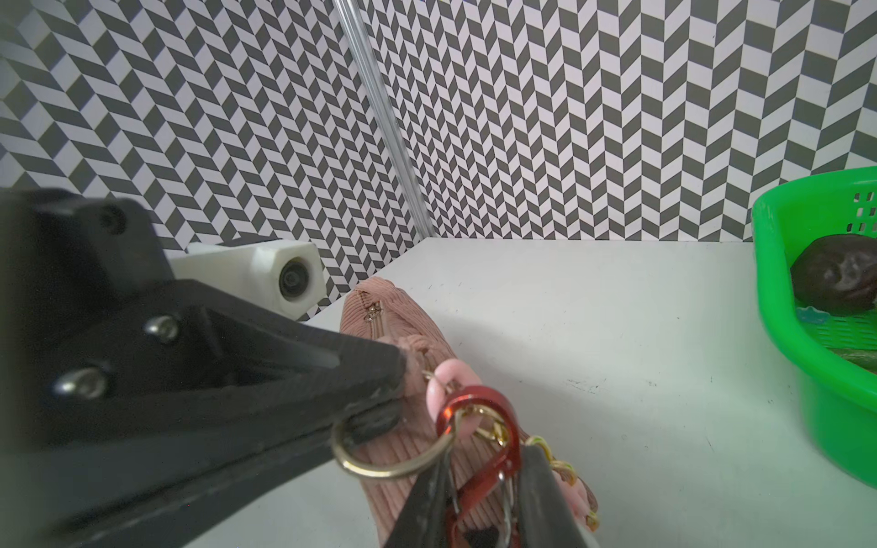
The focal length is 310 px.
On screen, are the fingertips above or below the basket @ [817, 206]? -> Below.
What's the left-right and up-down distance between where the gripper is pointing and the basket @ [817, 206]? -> Right by 30.5 cm / up by 2.8 cm.
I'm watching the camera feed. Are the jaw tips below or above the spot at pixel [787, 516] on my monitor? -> Above.
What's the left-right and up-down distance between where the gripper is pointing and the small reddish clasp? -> Right by 0.6 cm / up by 1.9 cm.
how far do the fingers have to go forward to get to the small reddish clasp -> 0.7 cm.
